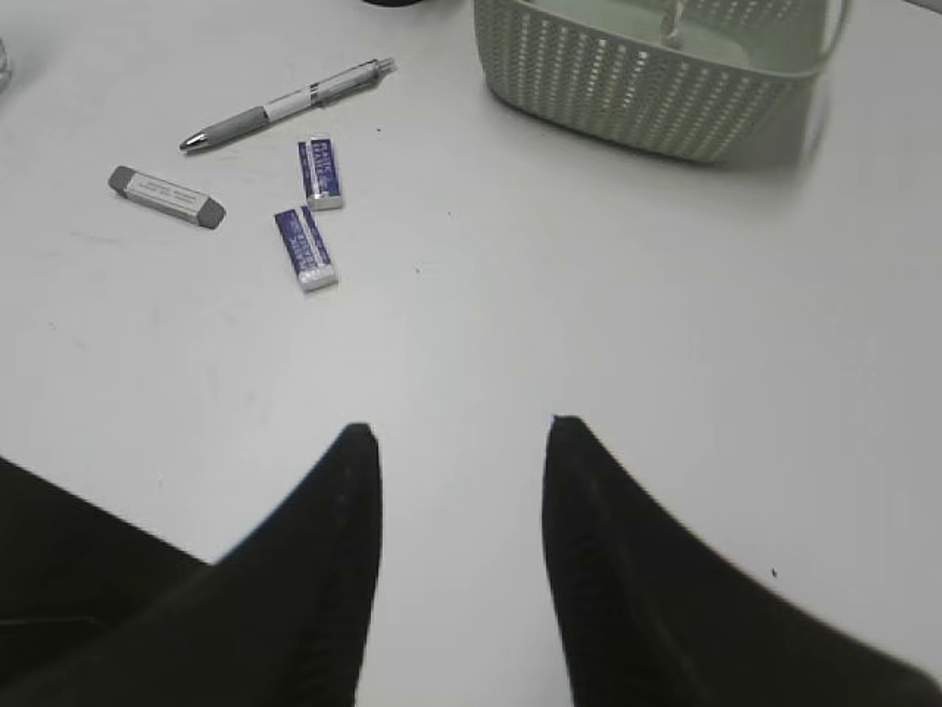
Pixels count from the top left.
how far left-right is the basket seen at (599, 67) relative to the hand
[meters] 0.080 right
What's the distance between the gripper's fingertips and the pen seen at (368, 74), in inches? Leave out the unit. 15.6
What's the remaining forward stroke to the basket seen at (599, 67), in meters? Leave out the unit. 0.325
